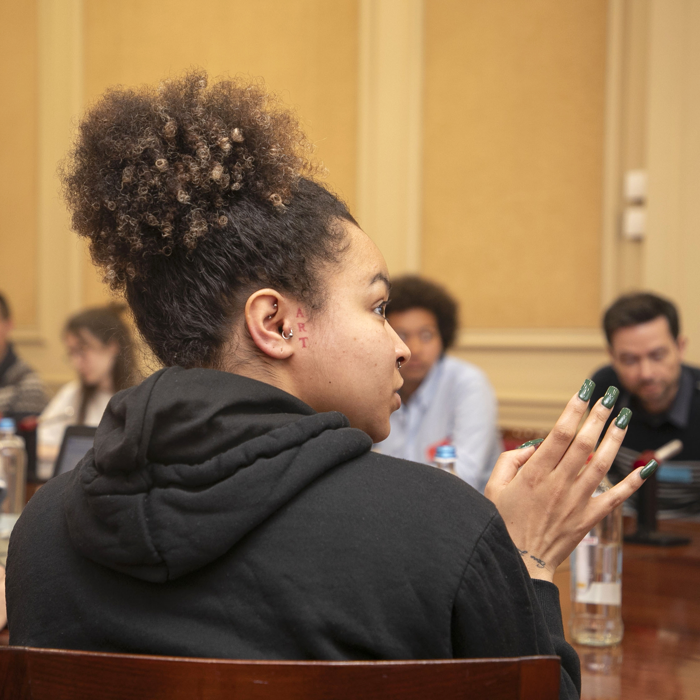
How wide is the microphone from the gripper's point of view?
0.12 m

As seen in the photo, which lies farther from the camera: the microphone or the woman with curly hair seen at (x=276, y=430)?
the microphone

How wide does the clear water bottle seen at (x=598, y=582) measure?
0.07 m

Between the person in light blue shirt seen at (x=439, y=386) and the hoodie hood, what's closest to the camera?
the hoodie hood

